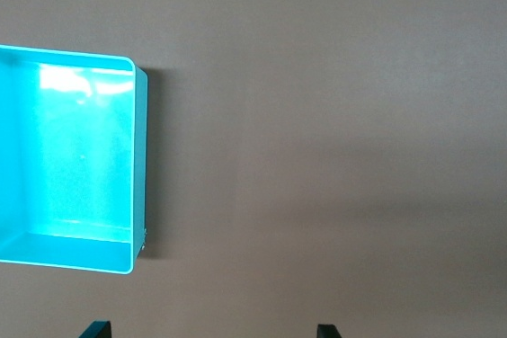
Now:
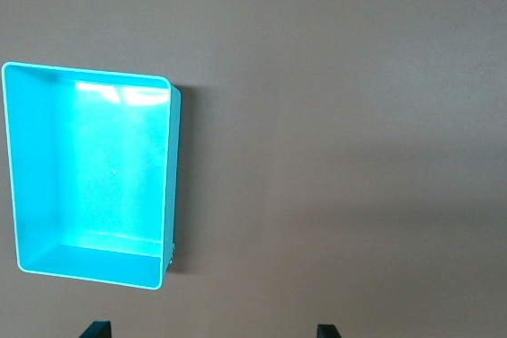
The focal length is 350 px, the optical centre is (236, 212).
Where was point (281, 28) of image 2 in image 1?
[246, 10]
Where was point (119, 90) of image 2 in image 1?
[83, 73]
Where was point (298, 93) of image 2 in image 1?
[265, 75]
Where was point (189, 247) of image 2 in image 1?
[161, 232]
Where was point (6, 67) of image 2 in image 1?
out of view
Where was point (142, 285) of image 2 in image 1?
[113, 270]
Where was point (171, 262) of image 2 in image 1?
[143, 247]
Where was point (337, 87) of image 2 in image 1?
[303, 69]
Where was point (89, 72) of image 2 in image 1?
[50, 52]
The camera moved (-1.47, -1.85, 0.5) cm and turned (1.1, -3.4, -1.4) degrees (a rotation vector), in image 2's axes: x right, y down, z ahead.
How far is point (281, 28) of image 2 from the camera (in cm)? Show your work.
Match in image 1: (246, 10)
Lens distortion: small
Without the rotation = (246, 10) rotated by (-1.1, 3.4, 1.4) degrees = (271, 19)
Parallax in x = 271 - 281 = -10 px
Pixels from centre = 271 - 236 = 35 px
Depth = (focal length * move right - pixels from centre * move ahead) / parallax = (350 * (-1.47) - 35 * 0.5) / (-10) = (-514.5 - 17.5) / (-10) = -532 / (-10) = 53.2 cm
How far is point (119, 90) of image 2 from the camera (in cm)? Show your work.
Match in image 1: (83, 73)
Lens distortion: small
Without the rotation = (83, 73) rotated by (-1.1, 3.4, 1.4) degrees = (111, 81)
Parallax in y = 81 - 90 = -9 px, too small to triangulate
Depth by eye ~ 57.5 cm
